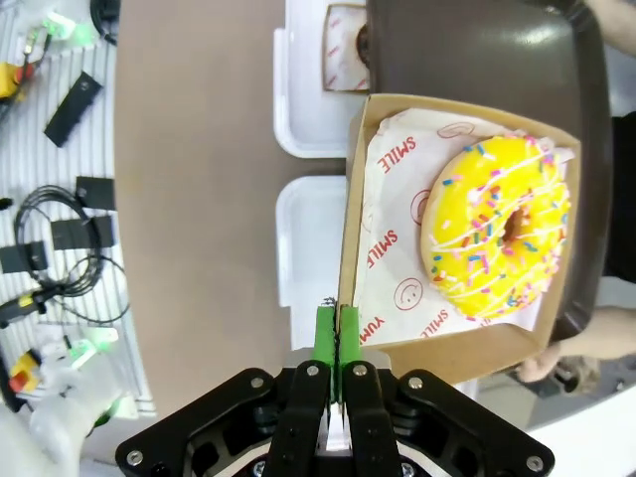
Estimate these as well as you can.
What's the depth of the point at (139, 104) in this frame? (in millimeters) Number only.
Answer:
450
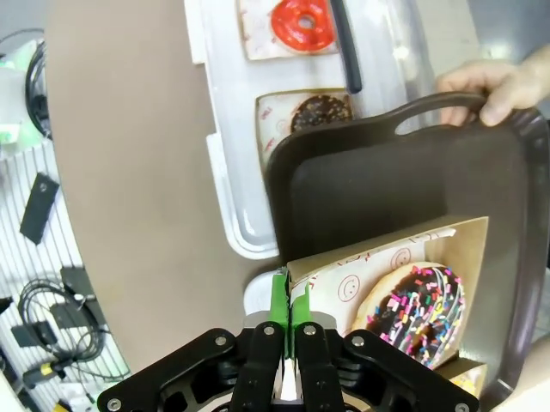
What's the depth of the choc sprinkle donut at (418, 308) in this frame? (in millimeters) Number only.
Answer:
174
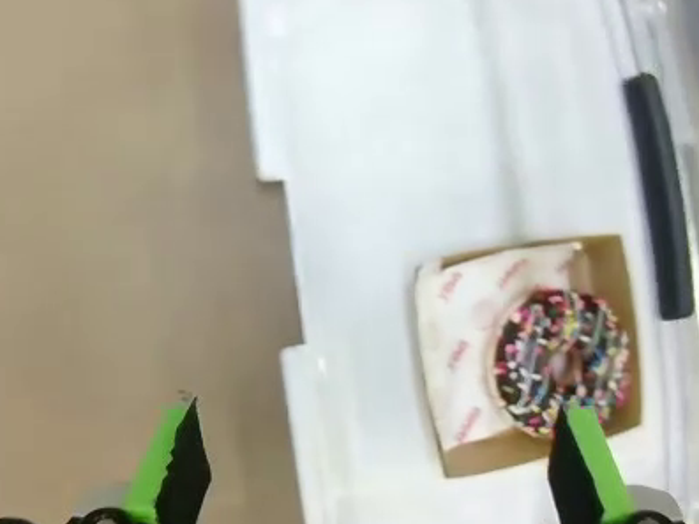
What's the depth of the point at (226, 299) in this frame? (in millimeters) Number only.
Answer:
390
